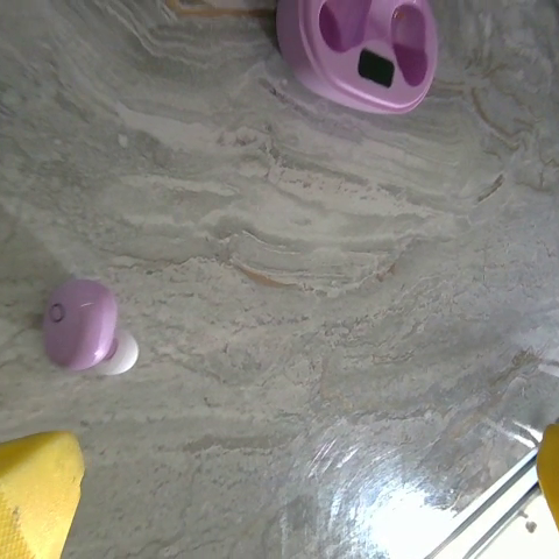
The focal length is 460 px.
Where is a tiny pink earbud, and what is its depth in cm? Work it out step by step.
Pixel: (83, 340)
Edge pixels: (90, 281), (90, 368)
Span in pixels = 368 - 281 = 87 px
Physical span: about 2.1 cm
Depth = focal length * physical span / span in pixels = 460 * 2.1 / 87 = 11.1 cm
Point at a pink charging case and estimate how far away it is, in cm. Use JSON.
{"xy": [362, 52], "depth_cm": 13.2}
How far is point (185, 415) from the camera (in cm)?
14.1
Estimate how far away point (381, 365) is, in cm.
19.8
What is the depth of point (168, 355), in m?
0.134
